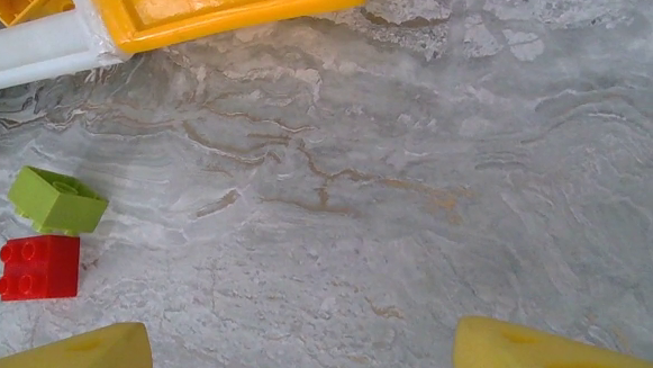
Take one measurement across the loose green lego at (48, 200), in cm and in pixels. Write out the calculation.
Actual span ~ 4.4 cm
Endpoints: (14, 182), (95, 225)
Span in the image = sqrt((95 - 14)**2 + (225 - 182)**2) = 92 px
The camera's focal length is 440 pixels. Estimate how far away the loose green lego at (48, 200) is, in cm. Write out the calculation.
Depth = focal length * actual span / span in the image = 440 * 4.4 / 92 = 21.0 cm
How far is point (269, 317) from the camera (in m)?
0.19
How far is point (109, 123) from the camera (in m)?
0.25
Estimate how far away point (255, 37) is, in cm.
22.3
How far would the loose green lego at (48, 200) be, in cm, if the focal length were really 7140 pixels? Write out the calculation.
Depth = focal length * actual span / span in the image = 7140 * 4.4 / 92 = 341.5 cm
